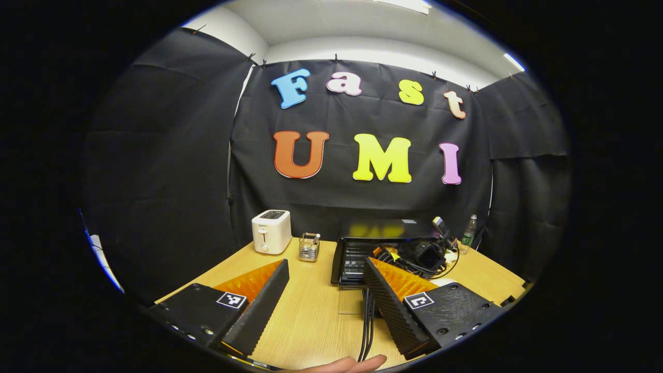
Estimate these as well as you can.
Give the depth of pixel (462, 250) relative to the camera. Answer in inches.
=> 20.6 in
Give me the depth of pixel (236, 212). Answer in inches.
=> 33.3 in
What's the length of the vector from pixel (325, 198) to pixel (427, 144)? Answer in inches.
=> 28.0 in
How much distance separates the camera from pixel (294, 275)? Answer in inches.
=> 18.0 in
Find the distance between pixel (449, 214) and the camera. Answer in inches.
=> 32.6 in
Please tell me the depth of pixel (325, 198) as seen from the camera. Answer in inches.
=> 34.0 in
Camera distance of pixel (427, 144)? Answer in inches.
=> 33.0 in
